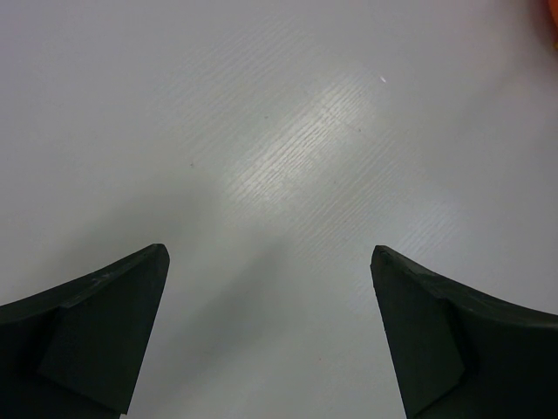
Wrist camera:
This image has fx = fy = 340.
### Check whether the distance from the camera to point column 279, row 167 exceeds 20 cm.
Yes

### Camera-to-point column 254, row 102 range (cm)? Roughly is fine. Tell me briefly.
Depth: 26 cm.

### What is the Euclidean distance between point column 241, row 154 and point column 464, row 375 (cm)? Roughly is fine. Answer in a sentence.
My estimate is 21 cm.

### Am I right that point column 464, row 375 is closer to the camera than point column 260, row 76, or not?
Yes

